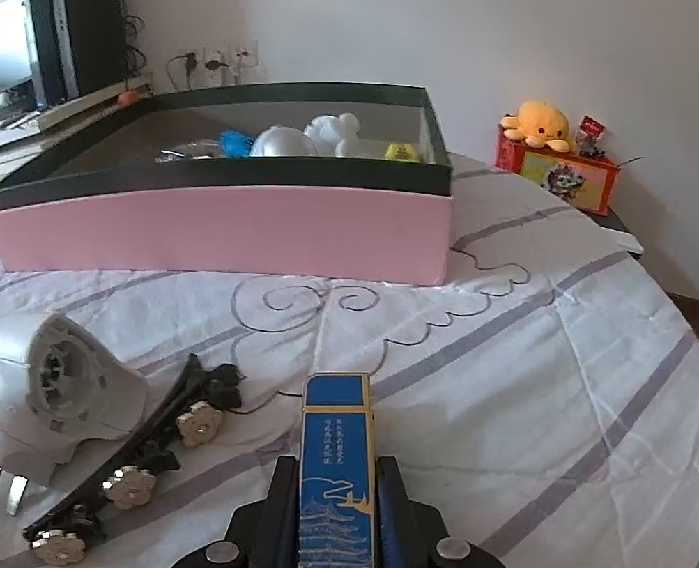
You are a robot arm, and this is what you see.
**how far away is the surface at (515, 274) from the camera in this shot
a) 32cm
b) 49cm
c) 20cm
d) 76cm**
c) 20cm

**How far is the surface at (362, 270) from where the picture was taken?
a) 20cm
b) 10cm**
a) 20cm

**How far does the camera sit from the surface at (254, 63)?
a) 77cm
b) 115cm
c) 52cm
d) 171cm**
b) 115cm

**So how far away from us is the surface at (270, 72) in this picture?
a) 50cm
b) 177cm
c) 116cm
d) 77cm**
c) 116cm

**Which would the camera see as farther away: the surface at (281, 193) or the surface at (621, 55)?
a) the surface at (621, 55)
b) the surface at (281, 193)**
a) the surface at (621, 55)

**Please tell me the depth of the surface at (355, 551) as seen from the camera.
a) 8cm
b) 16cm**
a) 8cm

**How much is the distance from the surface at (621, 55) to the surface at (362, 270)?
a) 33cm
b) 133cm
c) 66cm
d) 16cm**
b) 133cm

